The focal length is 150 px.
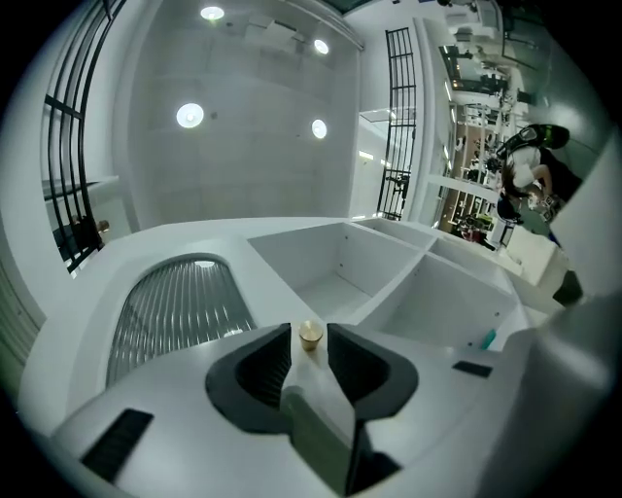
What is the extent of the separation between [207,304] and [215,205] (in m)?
4.310

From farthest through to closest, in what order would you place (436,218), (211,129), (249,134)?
(436,218)
(249,134)
(211,129)

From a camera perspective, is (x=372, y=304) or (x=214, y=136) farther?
(x=214, y=136)

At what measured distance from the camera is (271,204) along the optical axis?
4.369m

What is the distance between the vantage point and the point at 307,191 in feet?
15.607

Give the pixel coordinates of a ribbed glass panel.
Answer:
(174, 310)

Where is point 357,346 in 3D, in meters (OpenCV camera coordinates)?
(0.028, 0.055, 0.074)

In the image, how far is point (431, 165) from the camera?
256.0cm

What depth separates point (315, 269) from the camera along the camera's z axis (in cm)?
56.0

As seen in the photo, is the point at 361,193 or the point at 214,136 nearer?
the point at 214,136

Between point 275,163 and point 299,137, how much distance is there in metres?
1.105

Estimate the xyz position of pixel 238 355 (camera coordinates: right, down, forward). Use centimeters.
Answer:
(-3.7, 5.4, 6.2)

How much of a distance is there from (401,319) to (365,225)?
0.422 meters

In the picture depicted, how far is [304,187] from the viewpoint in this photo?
182.83 inches

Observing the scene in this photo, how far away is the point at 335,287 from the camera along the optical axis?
566 mm

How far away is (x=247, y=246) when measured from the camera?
0.959ft

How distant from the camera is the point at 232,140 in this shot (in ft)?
9.982

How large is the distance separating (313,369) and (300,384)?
1.6 centimetres

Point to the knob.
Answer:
(311, 335)
